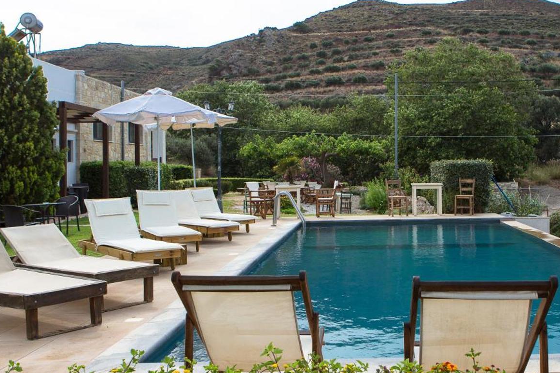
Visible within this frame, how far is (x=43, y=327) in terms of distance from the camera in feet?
14.7

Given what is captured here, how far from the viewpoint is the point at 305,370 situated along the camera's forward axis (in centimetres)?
211

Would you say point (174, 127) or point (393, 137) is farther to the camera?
point (393, 137)

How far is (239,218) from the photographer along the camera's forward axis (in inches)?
419

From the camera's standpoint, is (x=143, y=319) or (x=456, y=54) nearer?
(x=143, y=319)

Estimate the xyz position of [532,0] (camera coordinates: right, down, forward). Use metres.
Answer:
(23.65, -17.47, 53.50)

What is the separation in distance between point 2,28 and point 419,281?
8621mm

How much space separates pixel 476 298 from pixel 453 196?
41.2 feet

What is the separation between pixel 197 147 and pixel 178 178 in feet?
22.1

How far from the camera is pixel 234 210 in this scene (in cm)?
1650

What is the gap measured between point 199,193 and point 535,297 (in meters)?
8.81

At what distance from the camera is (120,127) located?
1977 centimetres

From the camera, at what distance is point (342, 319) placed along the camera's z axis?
536 centimetres

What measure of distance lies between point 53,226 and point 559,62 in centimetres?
4180

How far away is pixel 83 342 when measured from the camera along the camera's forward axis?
4077 mm

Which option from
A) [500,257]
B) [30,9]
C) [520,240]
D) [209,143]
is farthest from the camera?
[209,143]

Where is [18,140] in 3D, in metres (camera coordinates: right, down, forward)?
(-3.76, -0.66, 9.01)

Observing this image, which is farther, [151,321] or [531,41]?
[531,41]

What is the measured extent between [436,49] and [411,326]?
72.6 ft

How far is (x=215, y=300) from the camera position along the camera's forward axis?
9.07 feet

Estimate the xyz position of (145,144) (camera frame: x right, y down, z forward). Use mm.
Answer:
(-4440, -1420, 20350)

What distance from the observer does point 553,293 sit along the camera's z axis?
245 centimetres

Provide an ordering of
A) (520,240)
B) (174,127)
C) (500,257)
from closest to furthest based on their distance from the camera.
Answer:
(500,257) < (520,240) < (174,127)
